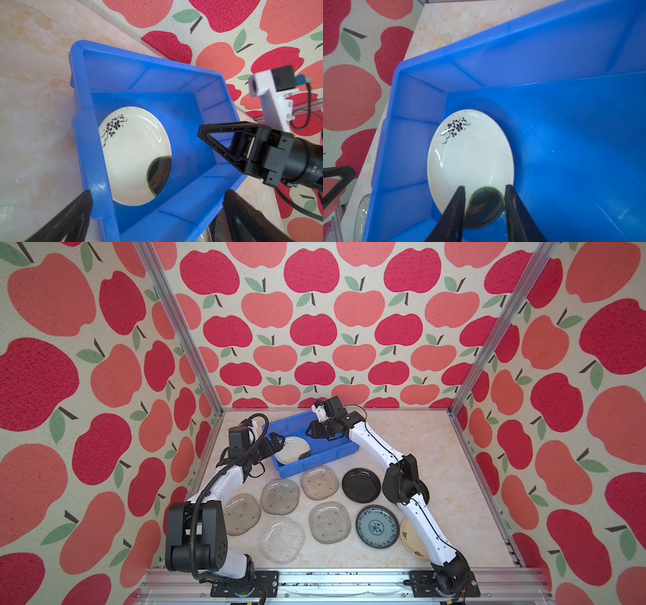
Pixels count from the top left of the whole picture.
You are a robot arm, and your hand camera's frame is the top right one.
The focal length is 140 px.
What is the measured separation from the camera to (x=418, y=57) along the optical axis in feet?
0.563

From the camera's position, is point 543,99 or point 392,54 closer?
point 543,99

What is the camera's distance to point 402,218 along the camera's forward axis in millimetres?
203

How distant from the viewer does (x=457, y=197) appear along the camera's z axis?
0.080 metres

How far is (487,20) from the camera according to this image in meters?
0.249

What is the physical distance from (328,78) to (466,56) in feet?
1.441

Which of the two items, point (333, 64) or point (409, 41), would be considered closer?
point (333, 64)

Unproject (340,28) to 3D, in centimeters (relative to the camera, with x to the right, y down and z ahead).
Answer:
(-35.7, -21.5, 32.9)

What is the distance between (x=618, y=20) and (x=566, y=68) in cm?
5.6

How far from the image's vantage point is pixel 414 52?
0.370 meters

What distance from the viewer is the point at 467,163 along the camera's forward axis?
0.706ft

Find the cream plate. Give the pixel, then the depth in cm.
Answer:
(471, 154), 21.3 cm

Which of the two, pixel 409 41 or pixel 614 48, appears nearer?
pixel 614 48

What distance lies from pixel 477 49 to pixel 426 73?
101mm

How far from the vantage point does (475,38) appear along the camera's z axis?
0.124 m

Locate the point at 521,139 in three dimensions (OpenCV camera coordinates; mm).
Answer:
(50, 23, 182)

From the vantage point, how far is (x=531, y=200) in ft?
0.546

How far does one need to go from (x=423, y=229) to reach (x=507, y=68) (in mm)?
254
